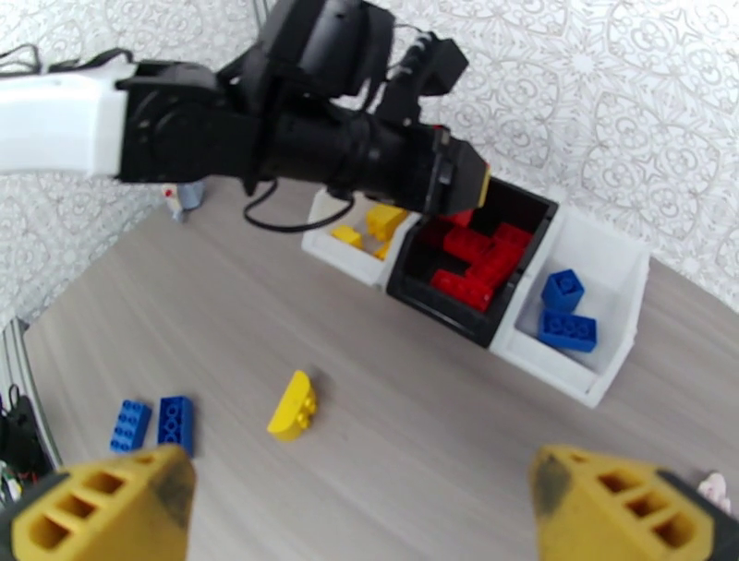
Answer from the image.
Query: Is the right half of the image free of the white container located at (609,261)?
(A) yes
(B) no
Result: B
Query: If the blue lego located at (134,415) gets towed away from the middle of the image, which side goes last, left or right?
(A) left
(B) right
Result: B
Query: Drawing a vertical line through the blue lego located at (134,415), how many of the curved yellow lego located at (291,419) and the blue lego located at (134,415) lie strictly to its right in the picture: none or one?
(A) none
(B) one
Result: B
Query: Should the camera swing left or right to carry the white container located at (609,261) away from the centre of the view?
(A) right
(B) left
Result: B
